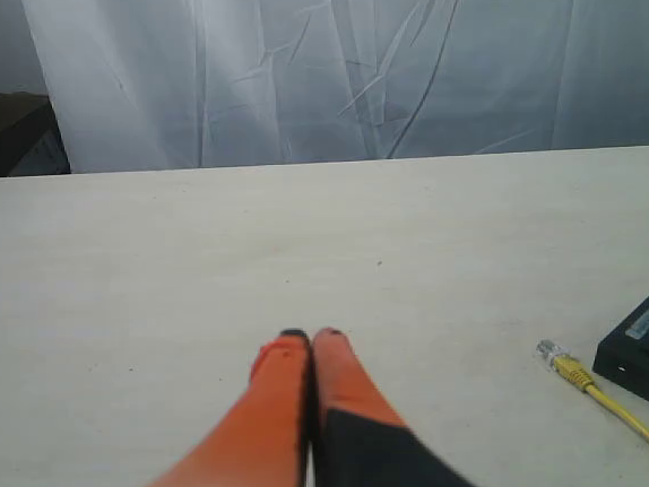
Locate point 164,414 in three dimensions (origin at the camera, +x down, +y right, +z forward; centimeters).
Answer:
(11.1, -10.4, 36.6)

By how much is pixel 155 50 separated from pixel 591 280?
1.992ft

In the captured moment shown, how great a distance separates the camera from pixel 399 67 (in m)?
0.797

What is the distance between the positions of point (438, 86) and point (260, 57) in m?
0.261

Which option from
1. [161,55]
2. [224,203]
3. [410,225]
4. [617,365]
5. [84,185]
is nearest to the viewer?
[617,365]

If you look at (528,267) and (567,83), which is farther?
(567,83)

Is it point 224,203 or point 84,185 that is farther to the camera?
point 84,185

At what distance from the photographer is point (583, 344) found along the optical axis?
415 mm

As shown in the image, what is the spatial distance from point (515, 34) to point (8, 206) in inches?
27.11

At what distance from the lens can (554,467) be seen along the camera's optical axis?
32.9 centimetres

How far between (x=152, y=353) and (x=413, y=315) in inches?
7.95

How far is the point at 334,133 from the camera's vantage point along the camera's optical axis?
2.771ft

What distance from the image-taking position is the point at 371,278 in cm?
49.0

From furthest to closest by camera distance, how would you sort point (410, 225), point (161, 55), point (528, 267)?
point (161, 55), point (410, 225), point (528, 267)

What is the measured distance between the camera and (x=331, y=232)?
560 millimetres

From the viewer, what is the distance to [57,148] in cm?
93.4

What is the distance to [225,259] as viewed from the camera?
52.2 centimetres

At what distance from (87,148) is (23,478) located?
575 millimetres

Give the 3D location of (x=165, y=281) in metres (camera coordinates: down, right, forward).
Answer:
(0.034, -0.141, 0.493)

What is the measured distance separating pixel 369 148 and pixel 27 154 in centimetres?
54.3

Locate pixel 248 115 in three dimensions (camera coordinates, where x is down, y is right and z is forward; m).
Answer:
(-0.190, -0.113, 0.816)

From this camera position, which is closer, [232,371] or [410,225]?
[232,371]

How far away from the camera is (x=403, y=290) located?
18.63 inches
